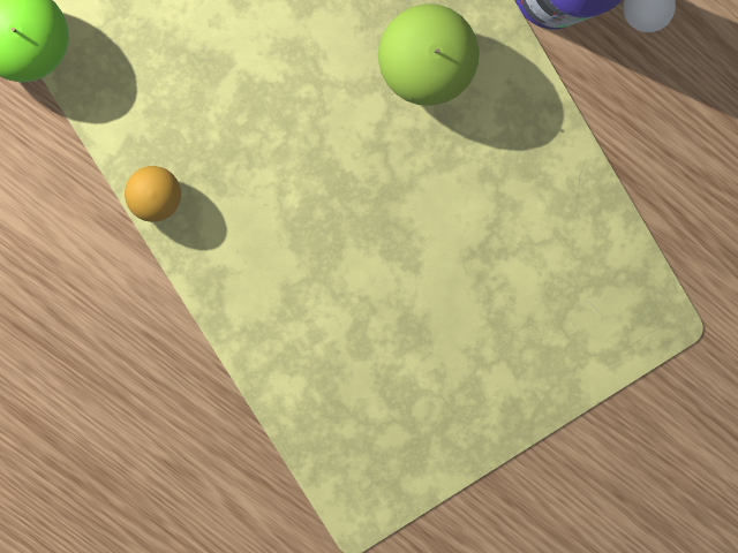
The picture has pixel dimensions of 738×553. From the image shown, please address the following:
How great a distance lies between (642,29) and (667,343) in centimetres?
25.2

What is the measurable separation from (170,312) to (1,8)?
10.35 inches

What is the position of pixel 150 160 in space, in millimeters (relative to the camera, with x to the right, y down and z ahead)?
(-169, -90, 1105)

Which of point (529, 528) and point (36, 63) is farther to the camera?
point (529, 528)

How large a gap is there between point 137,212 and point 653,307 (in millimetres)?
418

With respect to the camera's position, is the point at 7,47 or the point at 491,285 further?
the point at 491,285

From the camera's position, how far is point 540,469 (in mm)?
1161

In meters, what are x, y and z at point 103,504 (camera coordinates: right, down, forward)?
(-0.209, 0.179, 1.123)

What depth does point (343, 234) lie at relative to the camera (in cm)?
112.6

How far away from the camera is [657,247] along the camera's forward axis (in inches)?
45.48

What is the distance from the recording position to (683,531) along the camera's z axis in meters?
1.178

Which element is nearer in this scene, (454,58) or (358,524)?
(454,58)

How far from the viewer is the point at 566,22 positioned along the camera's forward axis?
42.39 inches

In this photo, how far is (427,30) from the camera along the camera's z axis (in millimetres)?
1053

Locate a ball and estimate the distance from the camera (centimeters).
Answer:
[152,194], 106.4 centimeters

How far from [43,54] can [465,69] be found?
0.309m

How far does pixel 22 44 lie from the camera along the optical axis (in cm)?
102.6

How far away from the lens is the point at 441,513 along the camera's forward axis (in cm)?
115.4
